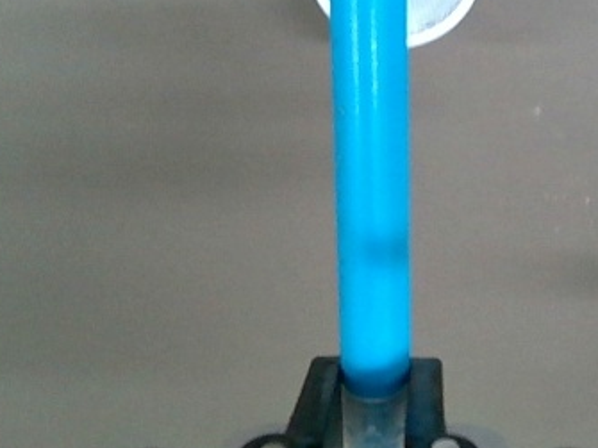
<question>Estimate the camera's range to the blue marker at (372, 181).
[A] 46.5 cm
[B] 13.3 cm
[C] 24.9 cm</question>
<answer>B</answer>
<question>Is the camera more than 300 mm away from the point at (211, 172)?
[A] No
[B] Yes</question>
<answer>B</answer>
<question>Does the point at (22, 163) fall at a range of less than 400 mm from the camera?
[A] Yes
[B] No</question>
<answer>B</answer>
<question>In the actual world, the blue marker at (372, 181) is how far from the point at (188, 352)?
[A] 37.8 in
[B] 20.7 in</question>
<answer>B</answer>
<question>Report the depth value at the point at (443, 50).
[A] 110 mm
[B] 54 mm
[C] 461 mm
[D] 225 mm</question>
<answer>C</answer>
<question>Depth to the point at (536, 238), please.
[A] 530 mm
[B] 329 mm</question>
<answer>A</answer>
